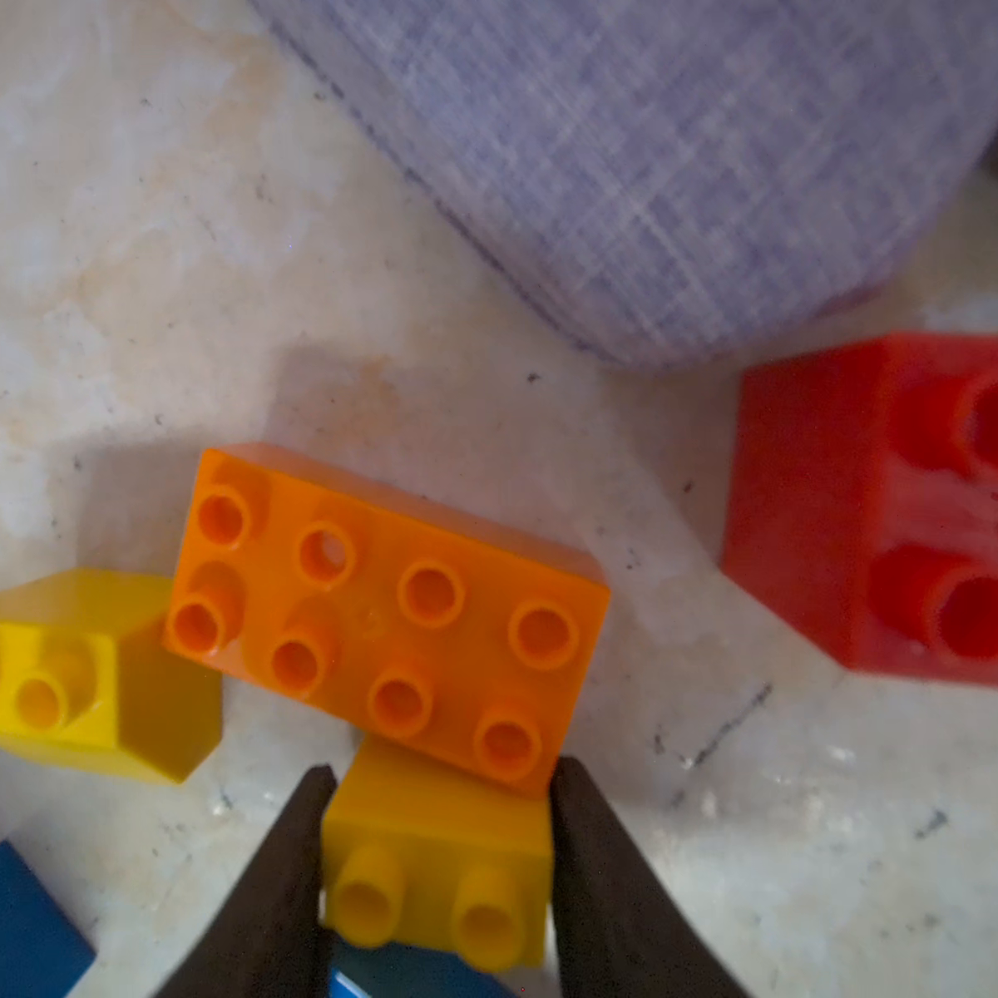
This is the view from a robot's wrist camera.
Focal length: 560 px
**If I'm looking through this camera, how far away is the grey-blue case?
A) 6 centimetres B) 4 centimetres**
A)

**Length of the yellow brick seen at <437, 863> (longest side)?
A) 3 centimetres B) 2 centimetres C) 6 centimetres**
A)

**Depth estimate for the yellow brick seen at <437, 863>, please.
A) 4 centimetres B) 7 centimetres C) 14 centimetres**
B)

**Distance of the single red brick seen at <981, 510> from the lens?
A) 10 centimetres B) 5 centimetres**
B)

